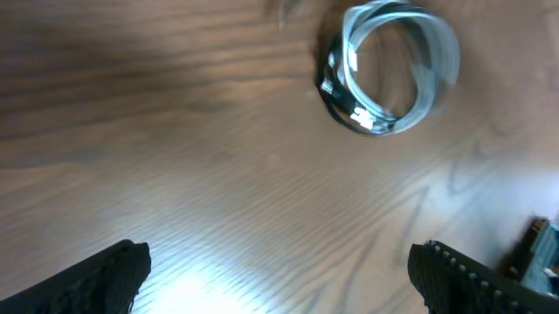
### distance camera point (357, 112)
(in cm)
Roughly 28.5 cm from the viewpoint.

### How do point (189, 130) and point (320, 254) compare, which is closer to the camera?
Point (189, 130) is the nearer one.

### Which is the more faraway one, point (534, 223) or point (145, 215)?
Farther: point (534, 223)

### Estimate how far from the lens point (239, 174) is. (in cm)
22.6 cm from the camera.

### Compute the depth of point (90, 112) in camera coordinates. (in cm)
17.8 cm.

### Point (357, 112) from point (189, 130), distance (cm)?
About 16.5 cm, straight-line.

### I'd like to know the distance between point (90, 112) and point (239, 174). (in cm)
Close to 10.9 cm.

